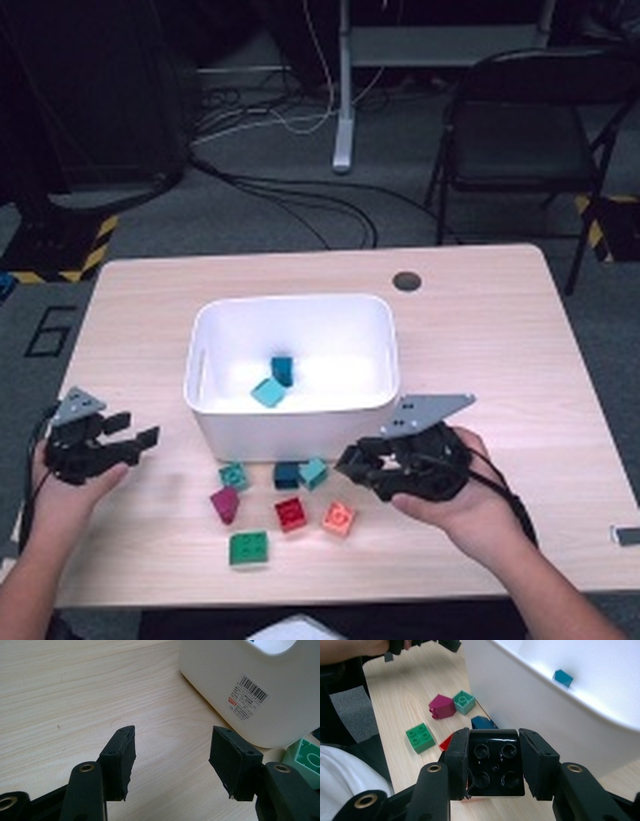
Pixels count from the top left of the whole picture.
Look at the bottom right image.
depth to the black brick at (494, 767): 96mm
sensor-to-pixel (497, 812) distance: 201mm
nearer the camera, pixel (513, 690) or pixel (629, 714): pixel (513, 690)
